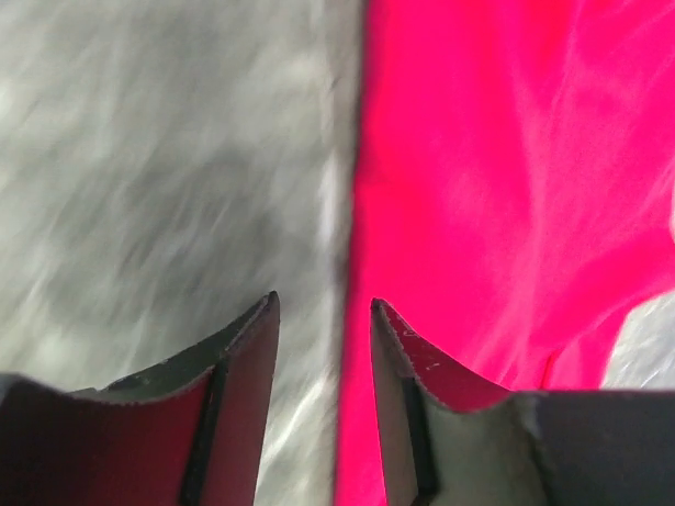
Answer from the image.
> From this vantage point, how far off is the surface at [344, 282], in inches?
6.7 inches.
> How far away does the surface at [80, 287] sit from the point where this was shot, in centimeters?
11.9 centimeters.
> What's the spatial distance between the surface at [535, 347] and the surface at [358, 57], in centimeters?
20.0 centimeters.
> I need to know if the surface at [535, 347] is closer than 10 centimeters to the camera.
No.
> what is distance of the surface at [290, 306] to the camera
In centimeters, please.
16.0 centimeters.
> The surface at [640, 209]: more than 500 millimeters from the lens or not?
No.
